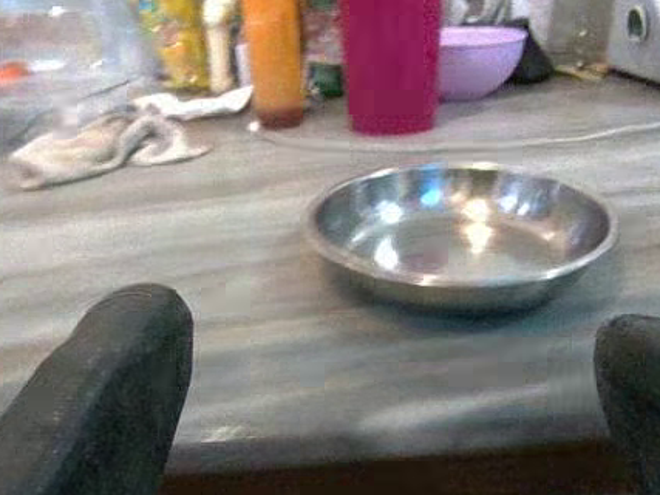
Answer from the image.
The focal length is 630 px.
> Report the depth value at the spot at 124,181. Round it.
50cm
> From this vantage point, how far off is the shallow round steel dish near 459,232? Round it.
35cm
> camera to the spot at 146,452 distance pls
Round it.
8cm
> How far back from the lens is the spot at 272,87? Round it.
60cm
